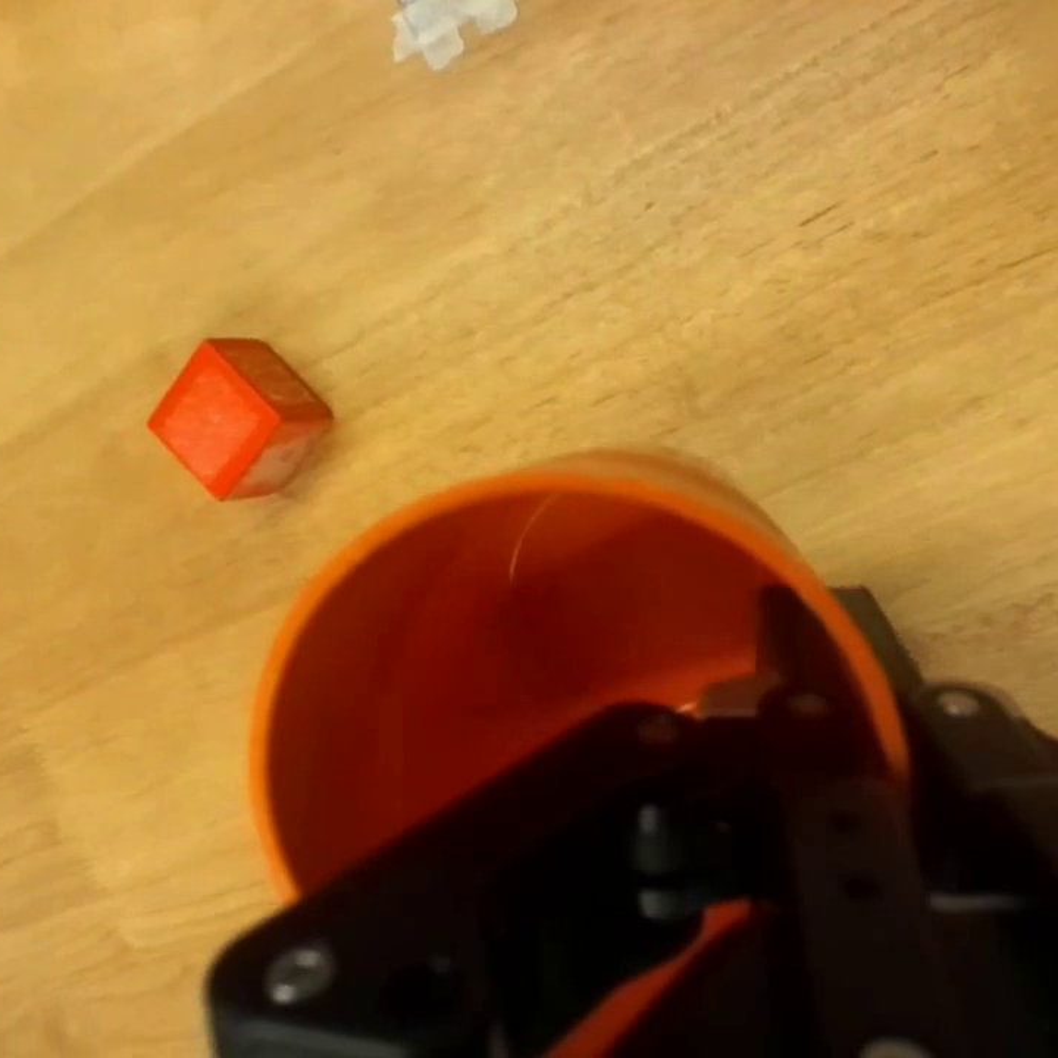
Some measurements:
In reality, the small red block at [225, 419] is 5 cm wide.
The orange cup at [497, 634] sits 20 cm from the camera.
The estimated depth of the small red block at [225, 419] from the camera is 33 cm.
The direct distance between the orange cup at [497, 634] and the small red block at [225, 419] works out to 17 cm.
